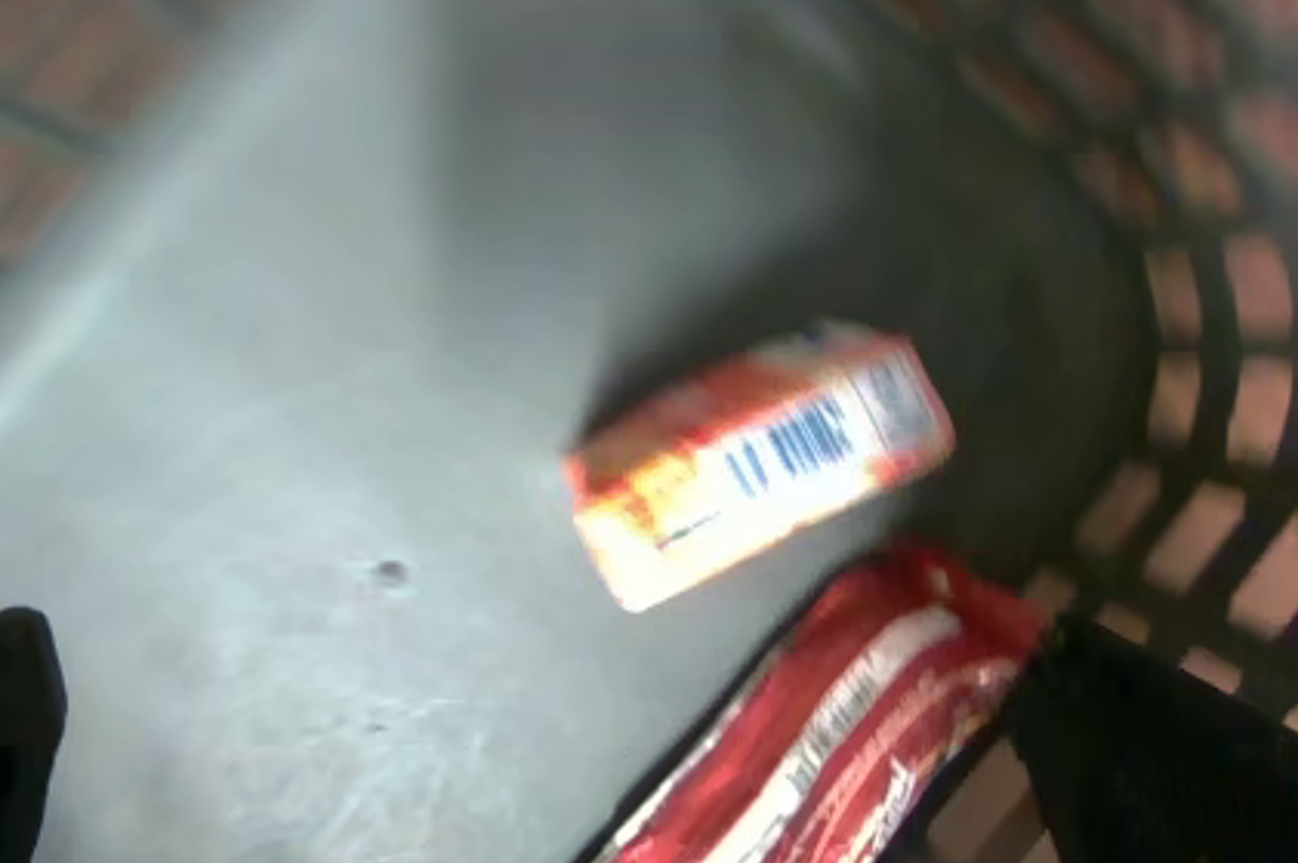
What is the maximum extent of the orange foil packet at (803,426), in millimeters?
77 mm.
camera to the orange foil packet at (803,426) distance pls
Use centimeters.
19.8 cm.
